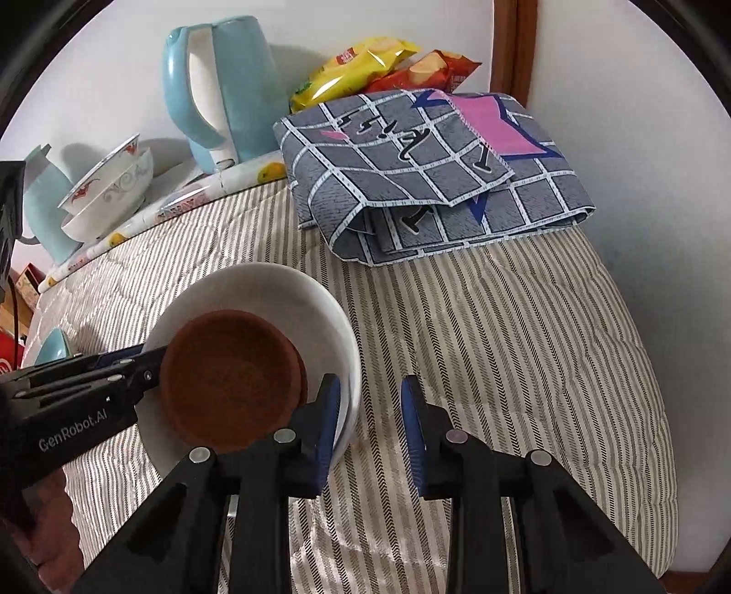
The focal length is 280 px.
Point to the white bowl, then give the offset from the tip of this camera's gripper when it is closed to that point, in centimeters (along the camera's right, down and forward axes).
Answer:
(283, 283), offset (-4.6, -5.1, 0.9)

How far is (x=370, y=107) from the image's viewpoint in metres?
0.212

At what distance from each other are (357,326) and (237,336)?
0.256 ft

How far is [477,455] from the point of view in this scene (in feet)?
0.216

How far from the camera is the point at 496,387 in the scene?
0.155 metres

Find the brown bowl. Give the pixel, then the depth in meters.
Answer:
[229, 379], 0.128 meters

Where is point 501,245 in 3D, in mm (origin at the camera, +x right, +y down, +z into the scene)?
(107, -54, 209)

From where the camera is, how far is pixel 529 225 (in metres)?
0.203

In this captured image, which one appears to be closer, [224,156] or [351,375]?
[351,375]

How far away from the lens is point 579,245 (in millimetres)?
207

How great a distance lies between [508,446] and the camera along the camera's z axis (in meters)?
0.137

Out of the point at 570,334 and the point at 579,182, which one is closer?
the point at 570,334

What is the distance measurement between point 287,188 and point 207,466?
0.273 m

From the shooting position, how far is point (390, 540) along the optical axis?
11.6cm

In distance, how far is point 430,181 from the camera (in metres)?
0.206

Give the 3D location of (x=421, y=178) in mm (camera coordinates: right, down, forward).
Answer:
(40, -105, 204)

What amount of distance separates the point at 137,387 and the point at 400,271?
18.1 cm

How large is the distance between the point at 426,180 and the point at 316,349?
0.158 m

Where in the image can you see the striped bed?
(503,366)

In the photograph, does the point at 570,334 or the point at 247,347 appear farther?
the point at 570,334
